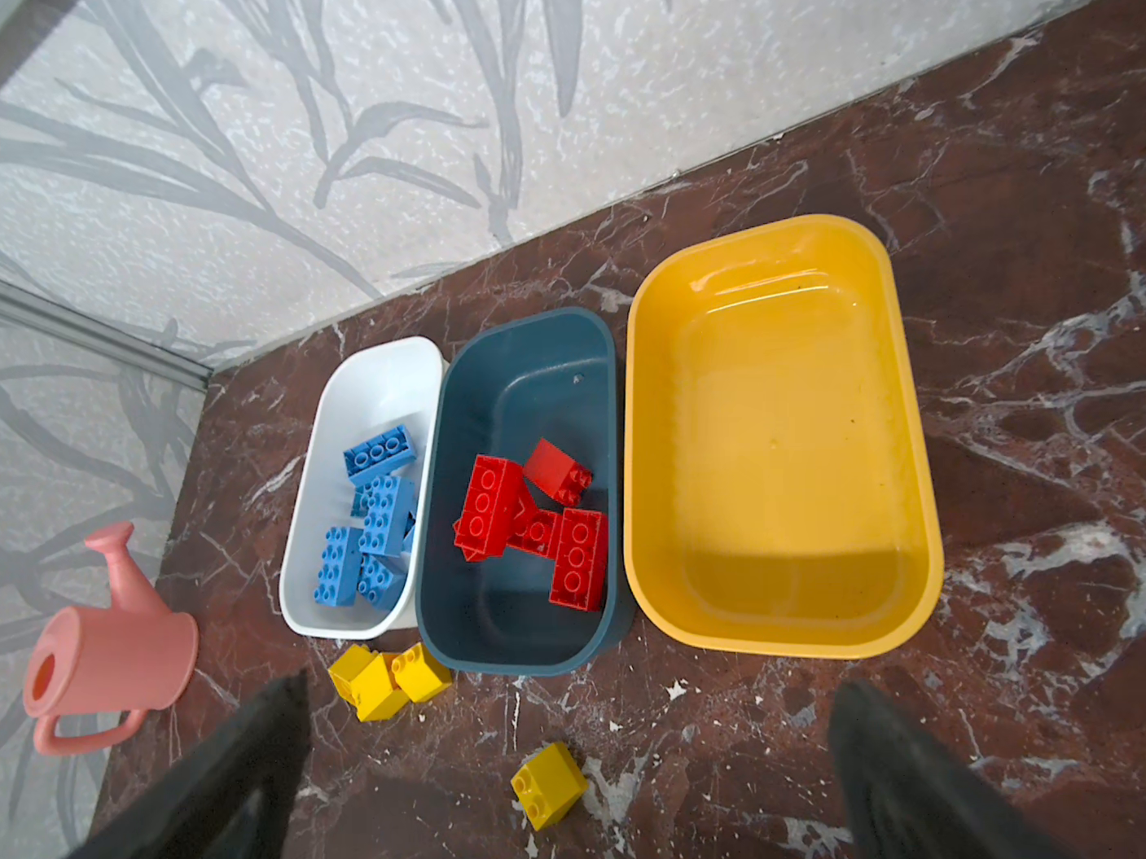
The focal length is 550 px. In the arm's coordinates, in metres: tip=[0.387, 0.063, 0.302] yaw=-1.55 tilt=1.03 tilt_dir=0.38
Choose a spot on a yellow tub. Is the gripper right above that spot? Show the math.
Yellow tub: pixel (784, 555)
Going straight down, the gripper lands at: (818, 692)
Error right in the picture ≈ -0.006 m
Error up in the picture ≈ 0.072 m
Picture right, in the arm's axes = (cos(yaw), sin(yaw)) = (cos(-1.55), sin(-1.55)) = (0.021, -1.000)
Picture up, in the arm's axes = (-sin(yaw), cos(yaw)) = (1.000, 0.021)
Move = error right × picture right + error up × picture up = -0.006 × (0.021, -1.000) + 0.072 × (1.000, 0.021) = (0.072, 0.008) m
Target = tip + move = (0.387, 0.063) + (0.072, 0.008) = (0.459, 0.071) m
Length of the move = √(0.072² + 0.008²) = 0.072 m
Lined up (within 0.02 m)? 0.072 ≥ 0.02, so no
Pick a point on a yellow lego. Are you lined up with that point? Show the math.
Yellow lego: pixel (551, 786)
Going straight down, the gripper lands at: (818, 692)
Error right in the picture ≈ -0.167 m
Error up in the picture ≈ -0.052 m
Picture right, in the arm's axes = (cos(yaw), sin(yaw)) = (cos(-1.55), sin(-1.55)) = (0.021, -1.000)
Picture up, in the arm's axes = (-sin(yaw), cos(yaw)) = (1.000, 0.021)
Move = error right × picture right + error up × picture up = -0.167 × (0.021, -1.000) + (-0.052) × (1.000, 0.021) = (-0.056, 0.166) m
Target = tip + move = (0.387, 0.063) + (-0.056, 0.166) = (0.331, 0.229) m
Length of the move = √((-0.056)² + 0.166²) = 0.175 m
Lined up (within 0.02 m)? 0.175 ≥ 0.02, so no
